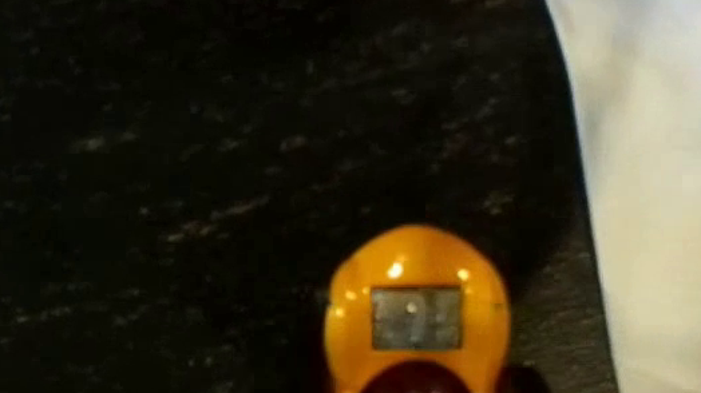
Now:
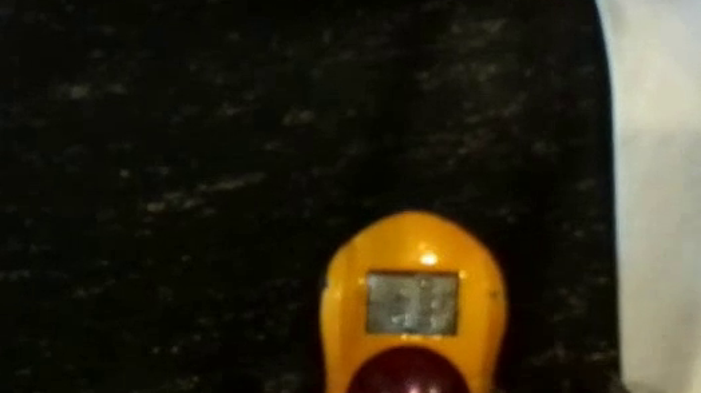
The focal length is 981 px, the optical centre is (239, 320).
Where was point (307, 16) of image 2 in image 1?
[290, 53]
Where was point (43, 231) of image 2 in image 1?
[78, 271]
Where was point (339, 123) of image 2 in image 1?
[330, 144]
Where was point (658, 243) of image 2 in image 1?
[628, 217]
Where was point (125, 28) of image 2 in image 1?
[129, 83]
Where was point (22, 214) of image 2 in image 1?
[57, 258]
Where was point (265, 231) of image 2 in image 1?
[276, 247]
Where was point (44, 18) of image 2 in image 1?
[55, 82]
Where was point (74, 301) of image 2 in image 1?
[113, 329]
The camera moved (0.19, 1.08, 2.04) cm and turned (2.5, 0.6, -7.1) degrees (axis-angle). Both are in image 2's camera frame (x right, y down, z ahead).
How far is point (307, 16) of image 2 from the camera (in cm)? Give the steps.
Same point in image 1: (290, 53)
Lens distortion: small
Corrected for the turn = (290, 53) rotated by (-2.5, -0.6, 7.1) degrees = (309, 106)
Disparity in y = 106 − 16 = 90 px
Pixels from centre = 106 − 320 = -214 px
Depth = (focal length × move down − pixels from centre × move ahead) ÷ disparity = (981 × 1.08 − (-214) × 2.04) ÷ 90 = (1059.48 − (-436.56)) ÷ 90 = 1496.04 ÷ 90 = 16.6 cm
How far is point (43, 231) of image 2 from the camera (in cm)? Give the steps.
Same point in image 1: (78, 271)
Lens distortion: small
Corrected for the turn = (78, 271) rotated by (-2.5, -0.6, 7.1) degrees = (72, 294)
Disparity in y = 294 − 231 = 63 px
Pixels from centre = 294 − 320 = -26 px
Depth = (focal length × move down − pixels from centre × move ahead) ÷ disparity = (981 × 1.08 − (-26) × 2.04) ÷ 63 = (1059.48 − (-53.04)) ÷ 63 = 1112.52 ÷ 63 = 17.7 cm
